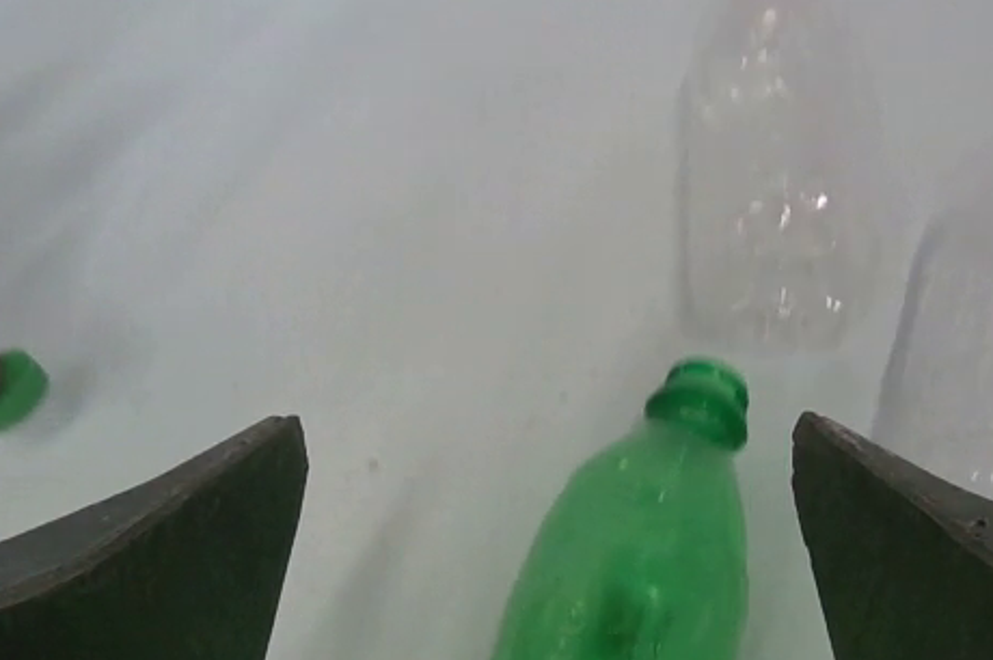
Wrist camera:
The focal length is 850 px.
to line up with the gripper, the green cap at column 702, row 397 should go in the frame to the left.
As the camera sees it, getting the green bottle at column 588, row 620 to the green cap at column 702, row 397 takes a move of 3.6 cm right, 5.5 cm up and 3.8 cm forward.
